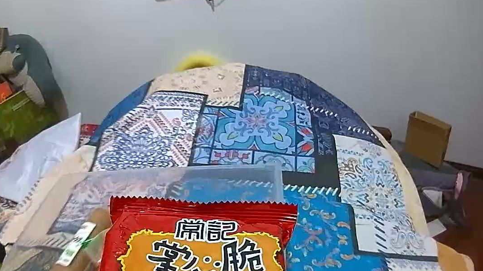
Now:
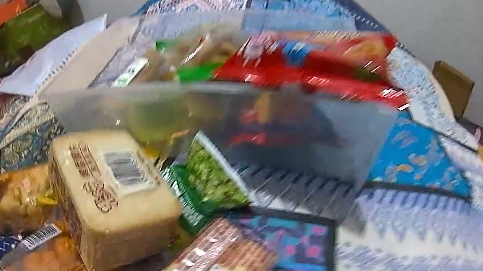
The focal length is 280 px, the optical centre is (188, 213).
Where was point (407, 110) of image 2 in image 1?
[353, 239]
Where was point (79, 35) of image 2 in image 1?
[57, 135]
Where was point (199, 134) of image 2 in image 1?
out of view
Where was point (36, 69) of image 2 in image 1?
[18, 169]
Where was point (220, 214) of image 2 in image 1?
out of view
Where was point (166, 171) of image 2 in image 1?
out of view
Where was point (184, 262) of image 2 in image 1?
out of view
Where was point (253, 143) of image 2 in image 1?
out of view
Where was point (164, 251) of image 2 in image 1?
out of view
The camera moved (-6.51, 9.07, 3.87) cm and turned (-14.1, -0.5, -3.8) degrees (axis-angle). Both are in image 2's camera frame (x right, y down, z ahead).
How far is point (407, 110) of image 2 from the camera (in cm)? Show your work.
Same point in image 1: (353, 239)
Lens distortion: too large to triangulate
Estimated depth ~ 22.6 cm
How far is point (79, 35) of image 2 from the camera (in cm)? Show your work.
Same point in image 1: (57, 135)
Lens distortion: too large to triangulate
Estimated depth ~ 73.8 cm
